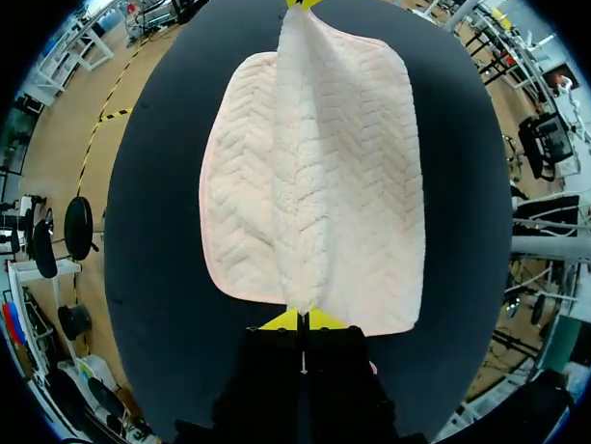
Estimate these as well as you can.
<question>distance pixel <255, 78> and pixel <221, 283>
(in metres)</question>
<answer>Approx. 0.233 m.</answer>
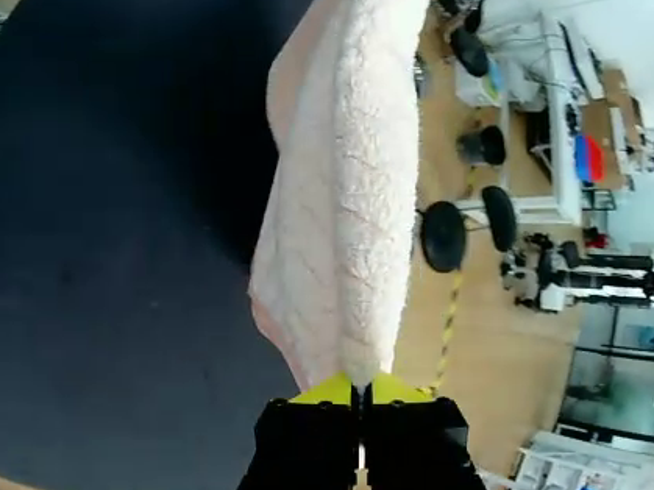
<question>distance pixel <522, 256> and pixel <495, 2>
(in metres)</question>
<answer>Approx. 1.907 m.</answer>
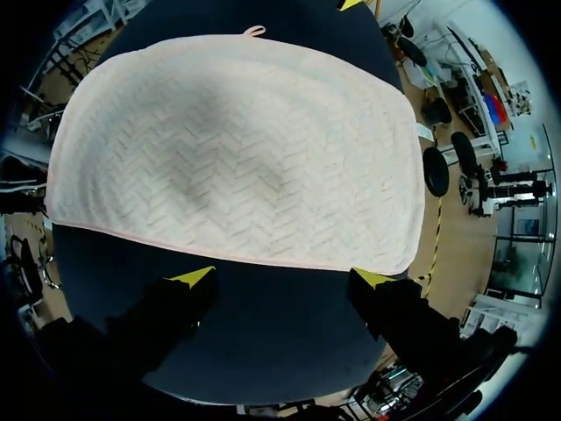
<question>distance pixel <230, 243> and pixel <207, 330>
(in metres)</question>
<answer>Approx. 0.129 m.</answer>
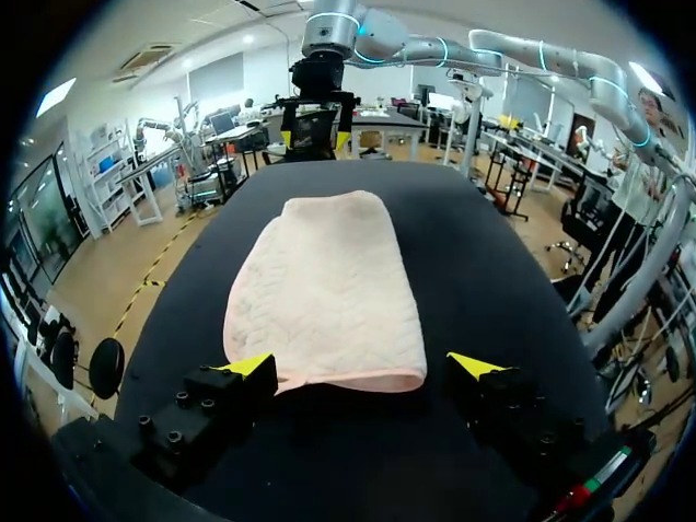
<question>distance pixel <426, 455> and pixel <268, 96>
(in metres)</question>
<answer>Approx. 4.588 m.</answer>
